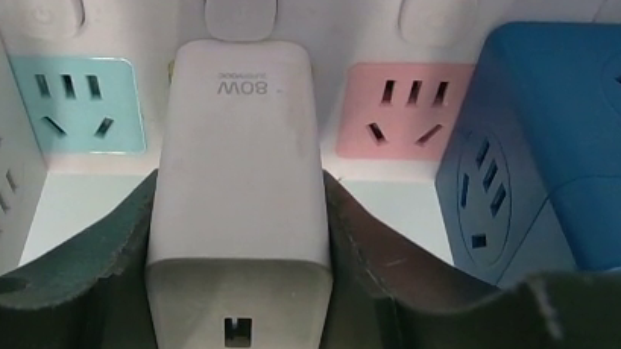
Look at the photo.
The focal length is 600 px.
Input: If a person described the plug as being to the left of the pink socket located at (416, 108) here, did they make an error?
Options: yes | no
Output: no
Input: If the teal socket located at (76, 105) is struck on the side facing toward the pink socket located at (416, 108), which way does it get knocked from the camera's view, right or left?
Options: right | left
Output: left
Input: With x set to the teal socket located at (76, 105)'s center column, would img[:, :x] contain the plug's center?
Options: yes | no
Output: no
